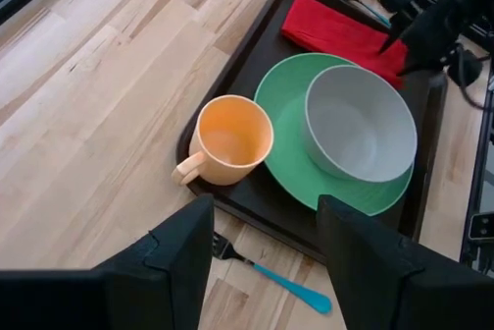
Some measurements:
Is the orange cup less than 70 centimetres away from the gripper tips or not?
Yes
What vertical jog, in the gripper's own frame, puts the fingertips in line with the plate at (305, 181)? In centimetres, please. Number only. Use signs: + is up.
-13.0
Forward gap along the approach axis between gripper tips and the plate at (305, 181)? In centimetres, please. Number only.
31.1
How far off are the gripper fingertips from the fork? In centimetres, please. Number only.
29.3
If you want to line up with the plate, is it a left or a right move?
right
